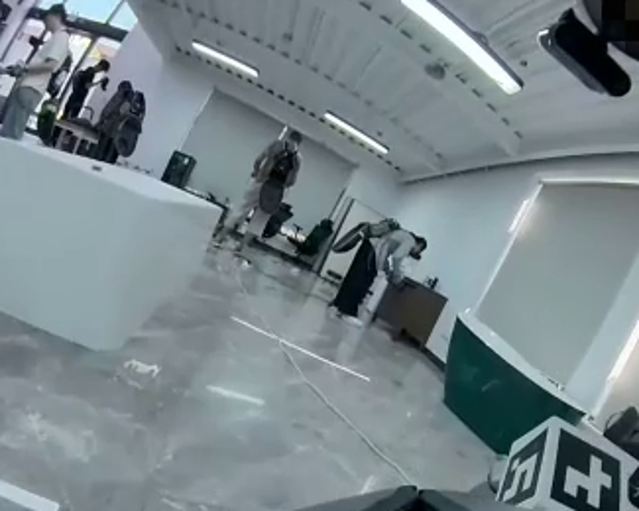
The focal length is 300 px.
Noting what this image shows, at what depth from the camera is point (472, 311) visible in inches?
118.50

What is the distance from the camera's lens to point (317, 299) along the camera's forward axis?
149.54 inches

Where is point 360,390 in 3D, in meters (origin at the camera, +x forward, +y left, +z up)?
(1.595, -0.212, -0.774)

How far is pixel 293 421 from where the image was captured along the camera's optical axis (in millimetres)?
1059

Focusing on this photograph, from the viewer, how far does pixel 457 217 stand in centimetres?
409.4

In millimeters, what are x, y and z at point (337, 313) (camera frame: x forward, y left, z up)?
(3440, -190, -662)

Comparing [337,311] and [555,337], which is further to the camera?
[337,311]

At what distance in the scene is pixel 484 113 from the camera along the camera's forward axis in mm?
3020

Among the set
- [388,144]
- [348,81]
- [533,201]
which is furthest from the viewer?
[388,144]

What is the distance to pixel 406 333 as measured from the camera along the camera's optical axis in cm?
353.6

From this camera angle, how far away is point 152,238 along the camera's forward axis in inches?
45.60

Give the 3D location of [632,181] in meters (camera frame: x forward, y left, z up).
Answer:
(1.794, -2.649, 0.923)

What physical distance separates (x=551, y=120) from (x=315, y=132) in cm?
422.9

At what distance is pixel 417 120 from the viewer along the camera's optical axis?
4322 millimetres

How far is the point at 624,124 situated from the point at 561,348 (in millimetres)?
2189

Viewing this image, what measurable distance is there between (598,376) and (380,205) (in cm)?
501.6

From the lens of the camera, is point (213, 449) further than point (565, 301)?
No

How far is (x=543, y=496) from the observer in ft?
0.271

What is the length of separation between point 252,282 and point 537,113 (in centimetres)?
341.2

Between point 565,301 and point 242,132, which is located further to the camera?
point 242,132

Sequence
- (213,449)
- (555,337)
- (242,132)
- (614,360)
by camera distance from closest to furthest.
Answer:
(213,449) → (614,360) → (555,337) → (242,132)

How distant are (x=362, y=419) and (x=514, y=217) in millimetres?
3010

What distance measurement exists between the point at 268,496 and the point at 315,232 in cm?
578.2
